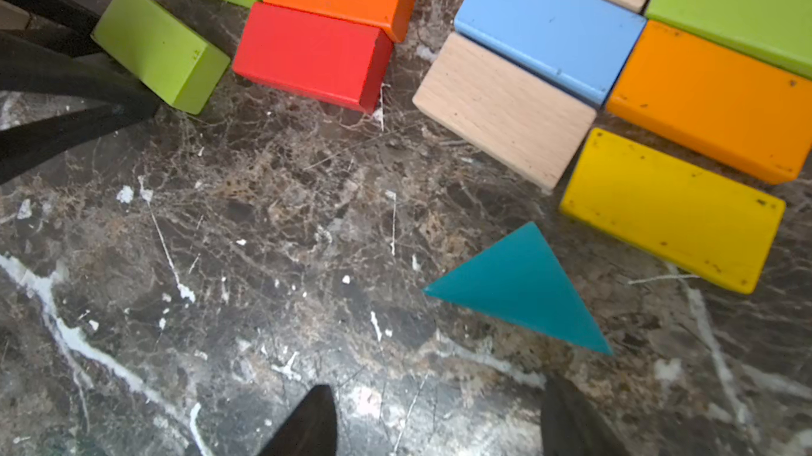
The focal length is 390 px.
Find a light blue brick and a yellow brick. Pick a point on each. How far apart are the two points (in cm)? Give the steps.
Light blue brick: at (550, 24), depth ≈ 13.8 cm
Yellow brick: at (672, 206), depth ≈ 12.4 cm
Gap across the image ≈ 6.8 cm
Depth gap = 13.8 - 12.4 = 1.4 cm
Straight-line distance = √(gap across the image² + depth gap²) = √(6.8² + 1.4²) = 6.9 cm
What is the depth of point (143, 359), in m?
0.175
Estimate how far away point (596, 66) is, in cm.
13.3
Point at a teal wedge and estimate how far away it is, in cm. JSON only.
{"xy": [520, 293], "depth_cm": 11.5}
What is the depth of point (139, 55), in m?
0.176
